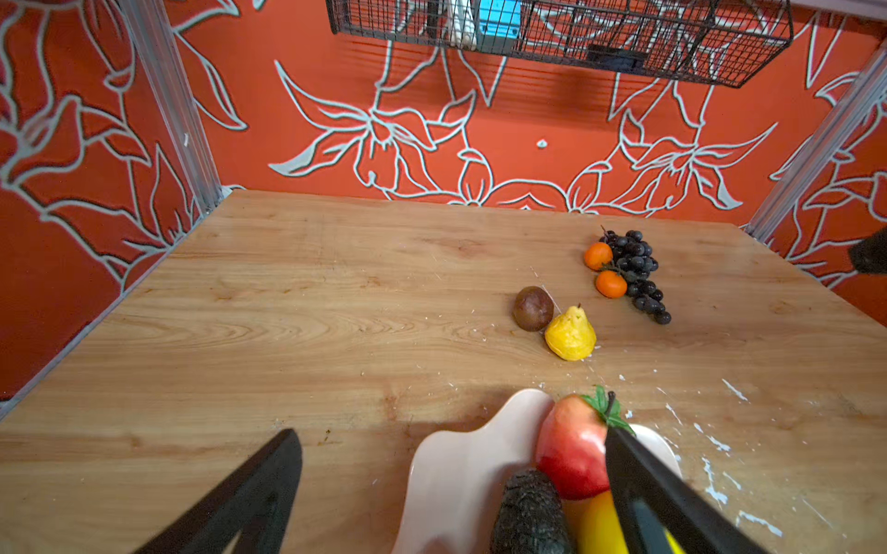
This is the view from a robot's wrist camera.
gripper aperture needed for the brown round fruit, in mm? A rough figure will do. -> Around 49 millimetres.
Width across the yellow pear seen at x=571, y=337, please. Measure in mm. A rough figure will do. -> Around 52 millimetres.
Say which is nearer to the lens: the large lemon seen at x=596, y=522 or the yellow pear seen at x=571, y=337. -> The large lemon.
